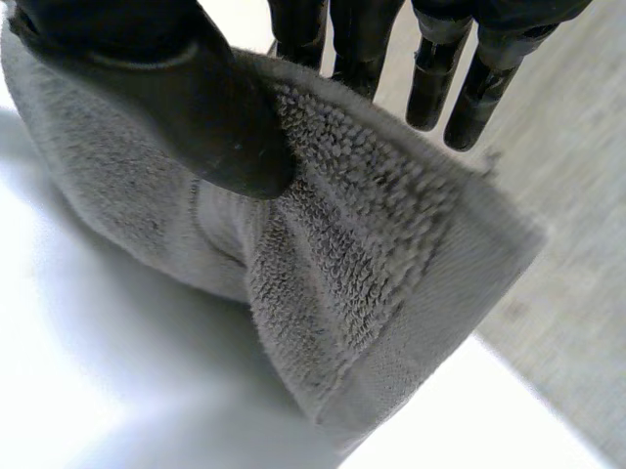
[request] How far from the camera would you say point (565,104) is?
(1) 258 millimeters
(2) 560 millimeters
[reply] (2)
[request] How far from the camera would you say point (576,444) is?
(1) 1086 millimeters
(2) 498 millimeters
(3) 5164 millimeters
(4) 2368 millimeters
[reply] (2)
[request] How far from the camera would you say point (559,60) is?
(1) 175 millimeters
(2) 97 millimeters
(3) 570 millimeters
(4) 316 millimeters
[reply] (3)
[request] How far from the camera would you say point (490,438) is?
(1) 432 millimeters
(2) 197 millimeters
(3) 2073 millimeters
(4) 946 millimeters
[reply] (1)
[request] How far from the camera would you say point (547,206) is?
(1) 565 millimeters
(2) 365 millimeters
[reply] (1)
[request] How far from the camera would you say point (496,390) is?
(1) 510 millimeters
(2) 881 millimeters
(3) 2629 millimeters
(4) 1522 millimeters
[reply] (1)
